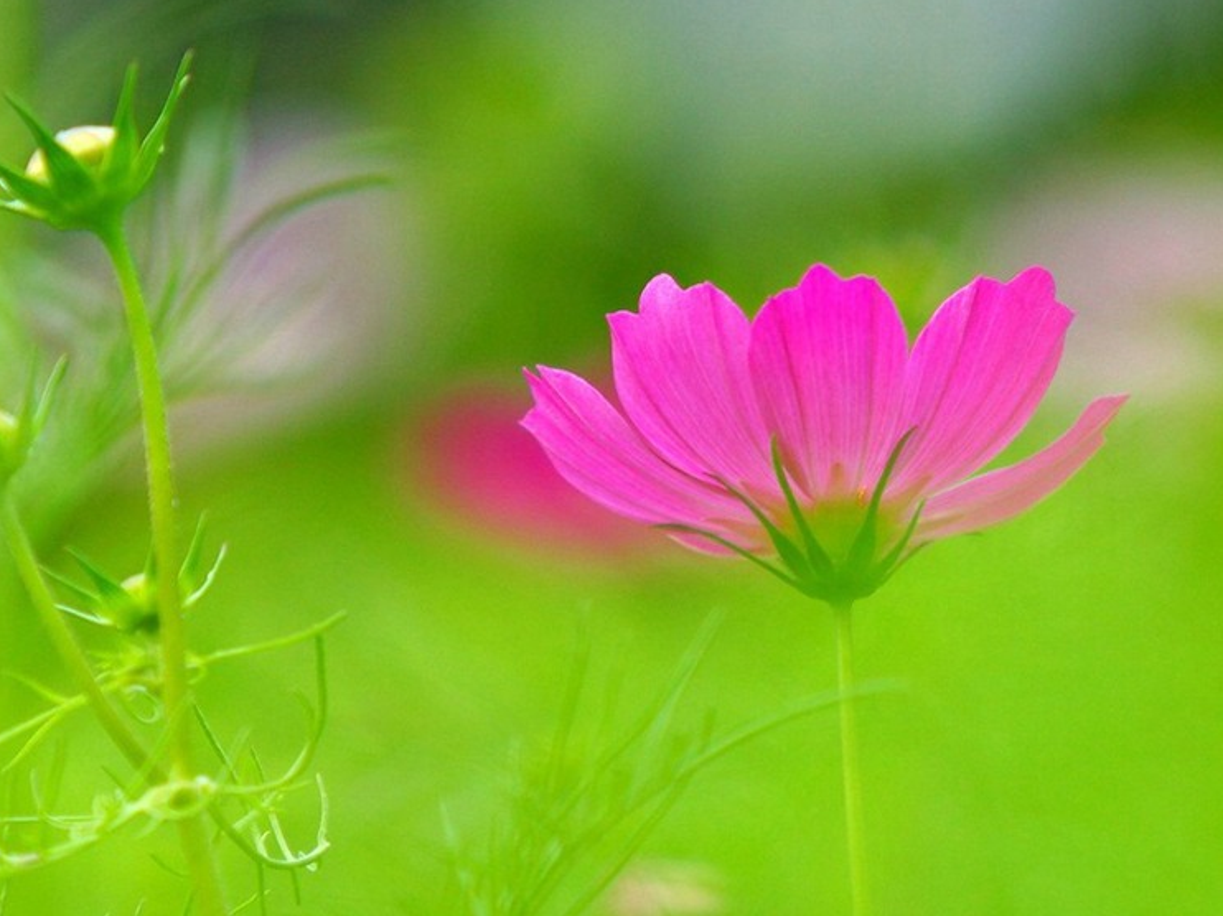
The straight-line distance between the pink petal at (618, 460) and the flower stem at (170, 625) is 2.1 inches.
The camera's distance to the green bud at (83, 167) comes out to 14.1 inches.
